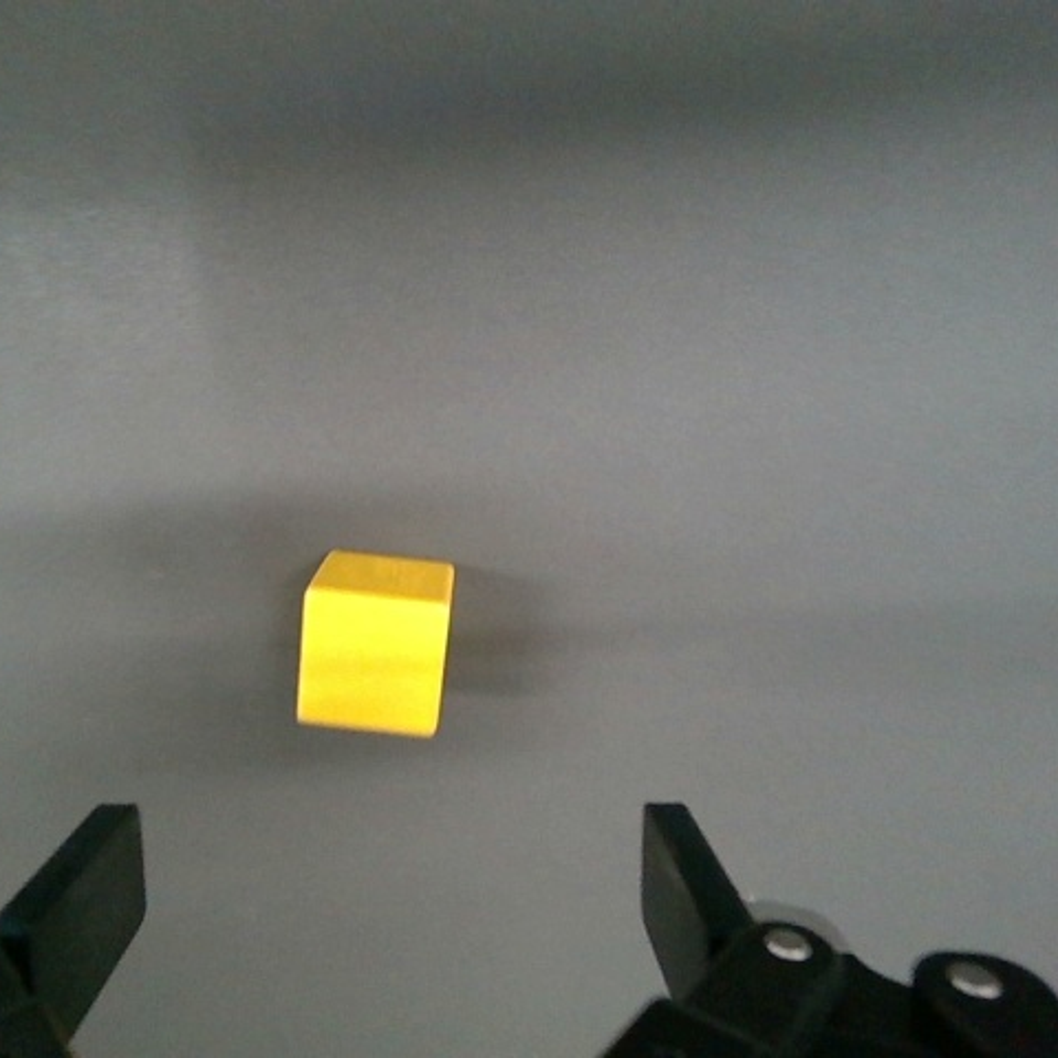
> I'm curious how wide the yellow block at column 373, row 607 is. (in meters) Roughly is fine.
0.05 m
